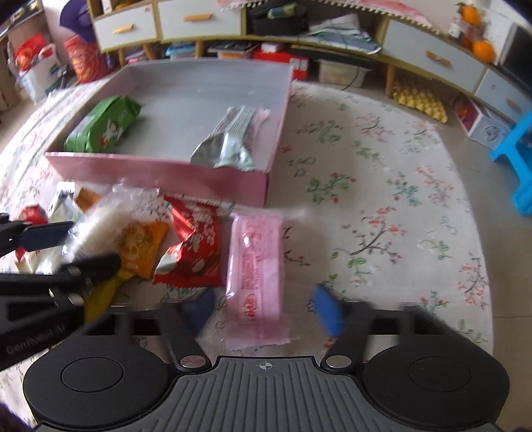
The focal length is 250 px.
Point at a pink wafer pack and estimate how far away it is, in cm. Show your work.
Pixel: (256, 266)
Opposite edges: (226, 280), (283, 277)
Apparent size = √((283 - 226)² + (280 - 277)²) = 57 px
Real size ≈ 3.6 cm
Depth = focal length · real size / apparent size = 250 · 3.6 / 57 = 15.8 cm
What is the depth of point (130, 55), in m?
0.870
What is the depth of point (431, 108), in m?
0.835
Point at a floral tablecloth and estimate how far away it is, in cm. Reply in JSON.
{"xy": [382, 216], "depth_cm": 20.5}
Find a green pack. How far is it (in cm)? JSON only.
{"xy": [102, 124], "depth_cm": 20.2}
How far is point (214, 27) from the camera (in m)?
0.721
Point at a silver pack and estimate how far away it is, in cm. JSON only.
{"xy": [229, 140], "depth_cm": 16.5}
